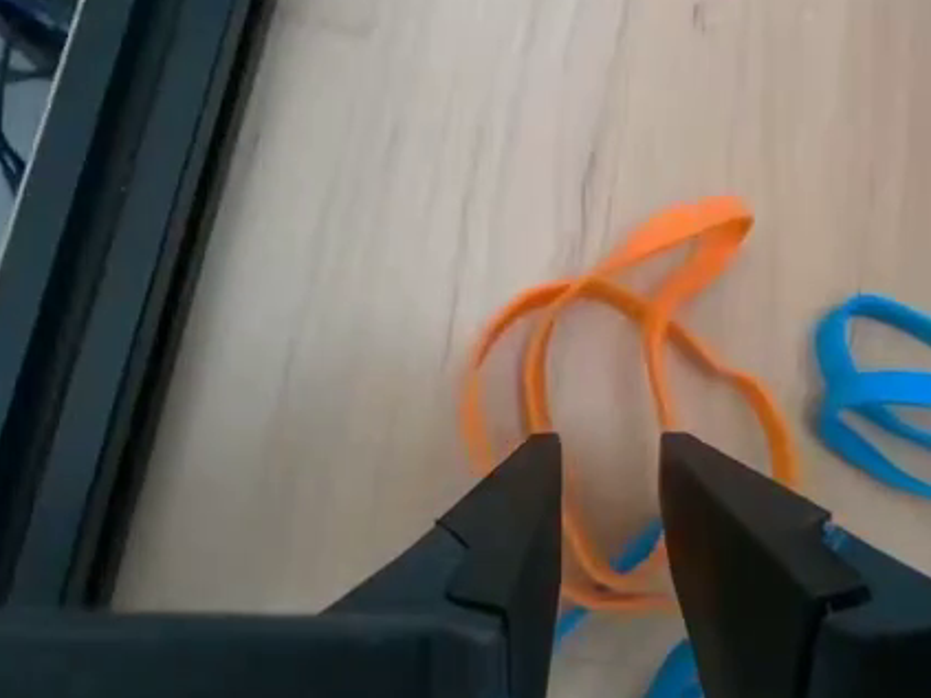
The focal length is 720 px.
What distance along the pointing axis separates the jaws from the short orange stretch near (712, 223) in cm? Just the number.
4.1

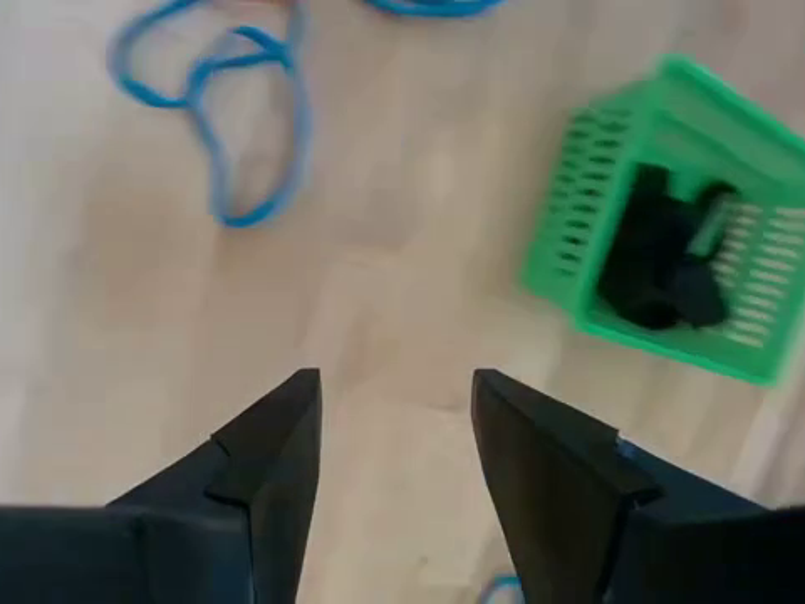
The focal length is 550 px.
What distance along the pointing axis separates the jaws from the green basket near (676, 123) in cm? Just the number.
17.1

